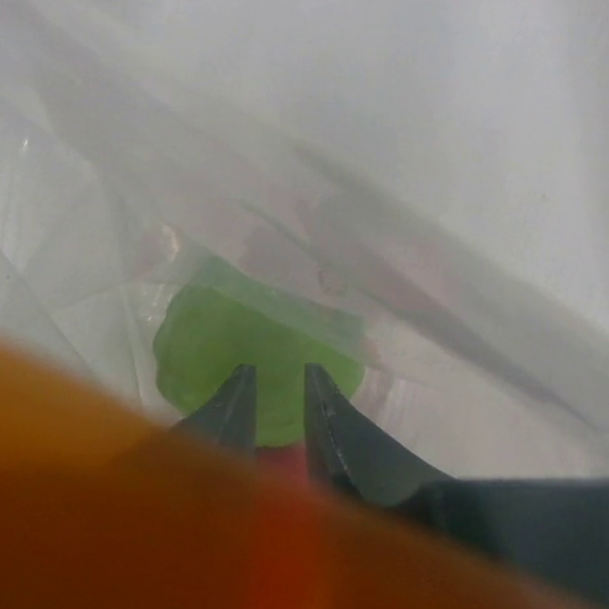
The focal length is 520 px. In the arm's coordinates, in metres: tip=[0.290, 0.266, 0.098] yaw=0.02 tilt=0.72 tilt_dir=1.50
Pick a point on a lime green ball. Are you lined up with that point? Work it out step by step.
Lime green ball: pixel (225, 322)
Where the gripper would land if lowered straight down: (267, 325)
Gap right in the image ~ -0.017 m
Gap up in the image ~ 0.001 m
Image right, in the arm's axes = (cos(yaw), sin(yaw)) = (cos(0.02), sin(0.02)) = (1.000, 0.020)
Image up, in the arm's axes = (-sin(yaw), cos(yaw)) = (-0.020, 1.000)
Move = gap right * image right + gap up * image up = -0.017 * (1.000, 0.020) + 0.001 * (-0.020, 1.000) = (-0.017, 0.001) m
Target = tip + move = (0.290, 0.266) + (-0.017, 0.001) = (0.273, 0.267) m
Distance to move = sqrt((-0.017)**2 + 0.001**2) = 0.017 m
Lined up (within 0.02 m)? 0.017 < 0.02, so yes
